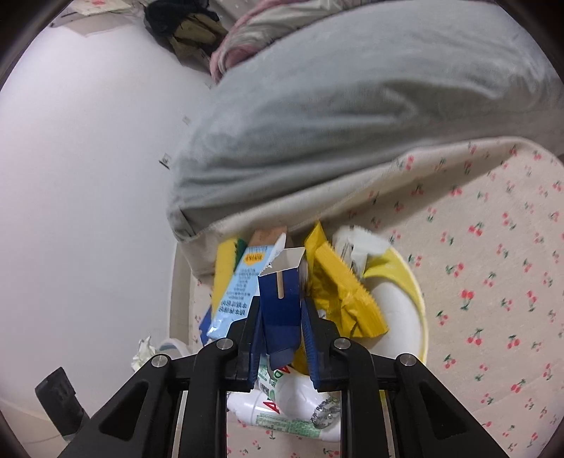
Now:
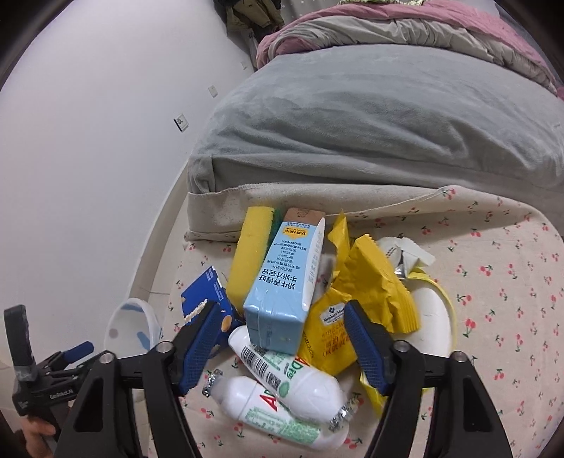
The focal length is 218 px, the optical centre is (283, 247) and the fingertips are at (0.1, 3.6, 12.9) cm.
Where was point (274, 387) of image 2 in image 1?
[267, 395]
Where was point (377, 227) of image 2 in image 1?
[351, 218]
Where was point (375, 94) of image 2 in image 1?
[297, 92]
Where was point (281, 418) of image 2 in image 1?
[284, 419]
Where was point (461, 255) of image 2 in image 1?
[444, 221]
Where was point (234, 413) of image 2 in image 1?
[246, 420]
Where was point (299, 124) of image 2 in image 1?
[237, 154]
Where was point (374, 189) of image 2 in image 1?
[325, 188]
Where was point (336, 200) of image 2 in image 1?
[292, 213]
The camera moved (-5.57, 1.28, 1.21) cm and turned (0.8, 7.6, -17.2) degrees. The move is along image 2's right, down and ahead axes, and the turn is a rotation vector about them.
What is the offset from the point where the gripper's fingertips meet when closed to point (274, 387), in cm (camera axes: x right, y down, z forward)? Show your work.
Same point in image 1: (267, 395)
Lens distortion: too large to triangulate
Depth ≈ 11.7 cm
Right of the camera ≈ -0.6 cm
Down from the camera ≈ 8.8 cm
Offset = (right, down, depth) - fingertips = (-0.6, 8.8, 11.7) - (0.1, 3.6, 12.9) = (-0.7, 5.2, -1.2) cm
Would closing now pinch that exact spot? no
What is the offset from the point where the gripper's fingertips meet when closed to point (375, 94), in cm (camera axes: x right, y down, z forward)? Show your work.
Same point in image 1: (297, 92)
Lens distortion: too large to triangulate
Depth ≈ 16.0 cm
Right of the camera ≈ 9.0 cm
Down from the camera ≈ -15.0 cm
Offset = (right, down, depth) - fingertips = (9.0, -15.0, 16.0) - (0.1, 3.6, 12.9) = (8.9, -18.6, 3.1) cm
Would closing now pinch that exact spot? no
